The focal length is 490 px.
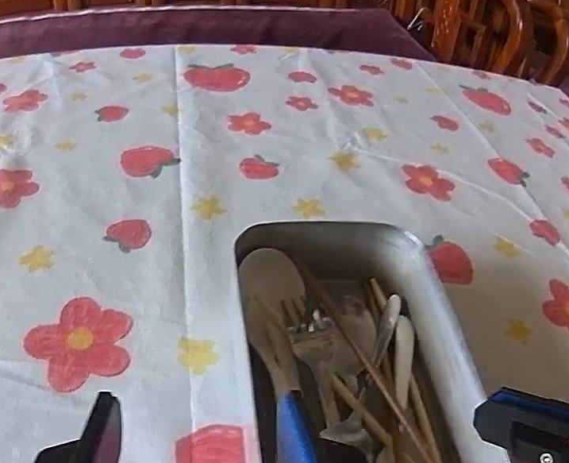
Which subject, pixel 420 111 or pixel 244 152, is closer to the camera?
pixel 244 152

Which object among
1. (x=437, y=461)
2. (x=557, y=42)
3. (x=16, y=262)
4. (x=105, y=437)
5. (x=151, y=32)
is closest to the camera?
(x=105, y=437)

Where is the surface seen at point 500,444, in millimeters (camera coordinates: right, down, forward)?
(90, 81, 169)

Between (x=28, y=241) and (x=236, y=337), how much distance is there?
0.20 metres

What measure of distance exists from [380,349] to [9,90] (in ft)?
1.67

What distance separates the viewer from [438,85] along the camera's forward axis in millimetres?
651

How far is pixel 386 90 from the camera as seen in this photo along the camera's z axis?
1.984 ft

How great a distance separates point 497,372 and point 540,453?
0.17 m

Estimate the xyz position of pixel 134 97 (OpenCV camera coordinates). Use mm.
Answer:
(-161, -152, 510)

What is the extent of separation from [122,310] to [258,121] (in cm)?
26.7

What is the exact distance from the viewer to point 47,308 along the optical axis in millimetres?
290

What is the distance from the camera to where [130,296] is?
308 mm

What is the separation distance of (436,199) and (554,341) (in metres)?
0.17

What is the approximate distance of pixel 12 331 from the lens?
0.27m

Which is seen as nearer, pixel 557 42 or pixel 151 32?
pixel 557 42

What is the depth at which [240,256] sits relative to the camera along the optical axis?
0.940 feet

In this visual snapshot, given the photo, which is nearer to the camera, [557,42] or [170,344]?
[170,344]

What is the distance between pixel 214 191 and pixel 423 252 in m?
0.18

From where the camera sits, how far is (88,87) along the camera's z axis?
522 mm

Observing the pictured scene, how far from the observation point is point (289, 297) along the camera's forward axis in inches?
11.85

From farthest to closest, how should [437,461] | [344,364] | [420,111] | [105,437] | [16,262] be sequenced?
[420,111] → [16,262] → [344,364] → [437,461] → [105,437]

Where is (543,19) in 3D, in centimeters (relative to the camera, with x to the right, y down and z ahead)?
(62.2, -50.2, 95.5)

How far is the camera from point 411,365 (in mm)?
288
